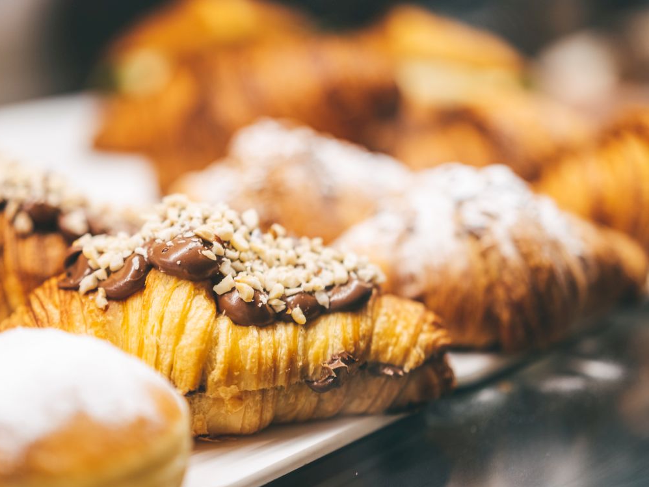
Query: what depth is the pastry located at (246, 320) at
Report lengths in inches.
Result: It's 12.7 inches away.
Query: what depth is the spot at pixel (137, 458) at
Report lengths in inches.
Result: It's 10.5 inches away.
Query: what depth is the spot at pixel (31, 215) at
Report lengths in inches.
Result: It's 14.3 inches away.
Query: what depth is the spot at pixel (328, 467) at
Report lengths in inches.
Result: It's 13.0 inches away.
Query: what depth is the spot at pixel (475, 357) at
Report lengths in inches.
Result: It's 15.7 inches away.
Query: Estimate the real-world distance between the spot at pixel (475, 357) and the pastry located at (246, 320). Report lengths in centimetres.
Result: Estimated: 11.5 centimetres.
